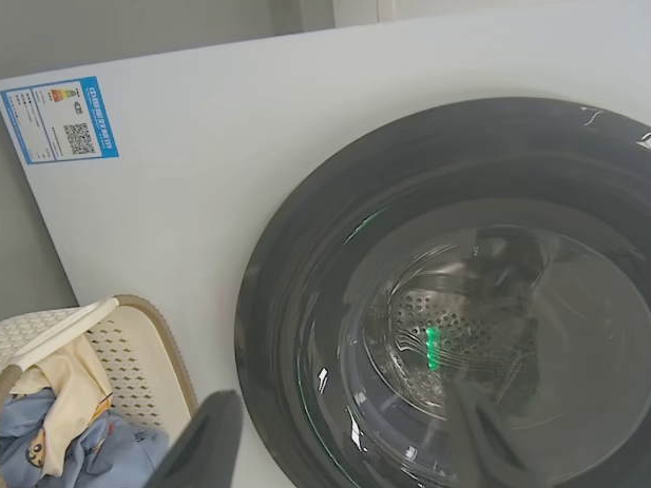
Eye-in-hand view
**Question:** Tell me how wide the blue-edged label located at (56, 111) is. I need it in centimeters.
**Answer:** Approx. 6.7 centimeters

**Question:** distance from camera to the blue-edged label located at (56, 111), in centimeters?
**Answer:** Approx. 45.7 centimeters

